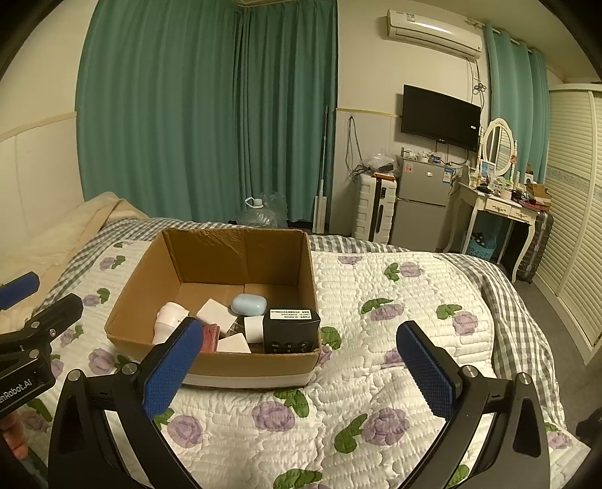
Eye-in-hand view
- Point to a quilt.
- (376,376)
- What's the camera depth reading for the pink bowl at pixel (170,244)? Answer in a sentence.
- I can't answer that: there isn't a pink bowl in the photo.
- Which of the box at pixel (240,361) and the point at (290,90) is at the greater distance from the camera? Answer in a sentence.
- Between the box at pixel (240,361) and the point at (290,90), the more distant from the lens is the point at (290,90).
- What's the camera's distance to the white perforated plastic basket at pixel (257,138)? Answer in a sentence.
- I can't spot any white perforated plastic basket.
- whether the point at (285,422) is farther from the viewer than the point at (221,199)
Yes or no?
- no
